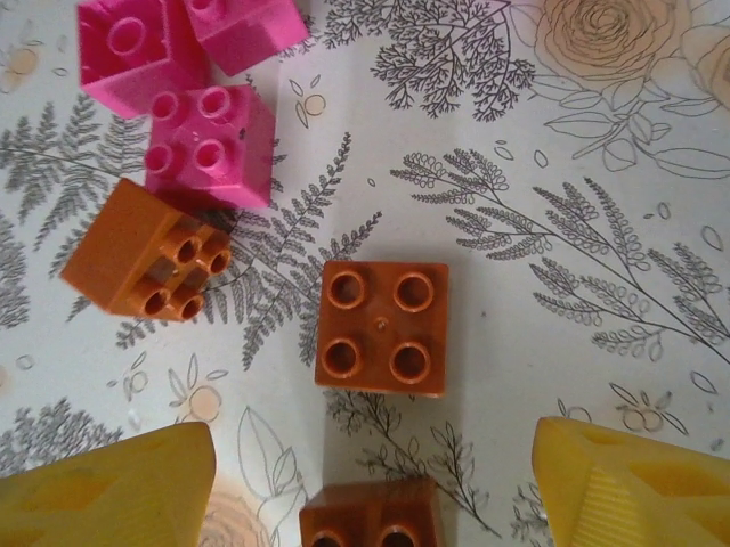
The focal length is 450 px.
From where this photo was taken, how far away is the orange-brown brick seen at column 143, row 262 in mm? 112 mm
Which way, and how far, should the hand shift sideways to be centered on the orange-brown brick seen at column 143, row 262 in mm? Left: 58 mm
